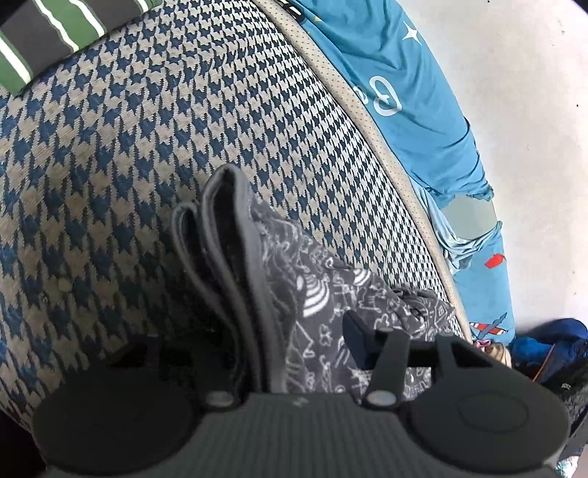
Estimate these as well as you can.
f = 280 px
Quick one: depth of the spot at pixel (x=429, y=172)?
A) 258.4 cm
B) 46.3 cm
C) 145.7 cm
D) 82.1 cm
B

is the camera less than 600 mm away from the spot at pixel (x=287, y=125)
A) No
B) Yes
B

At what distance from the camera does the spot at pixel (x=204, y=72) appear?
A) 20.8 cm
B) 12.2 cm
A

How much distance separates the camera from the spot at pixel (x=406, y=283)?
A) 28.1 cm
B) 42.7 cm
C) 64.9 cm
B

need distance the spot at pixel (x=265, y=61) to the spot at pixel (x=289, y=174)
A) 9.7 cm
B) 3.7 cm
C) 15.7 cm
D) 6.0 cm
C

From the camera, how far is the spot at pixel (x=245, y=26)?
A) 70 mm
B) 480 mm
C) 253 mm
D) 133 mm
C

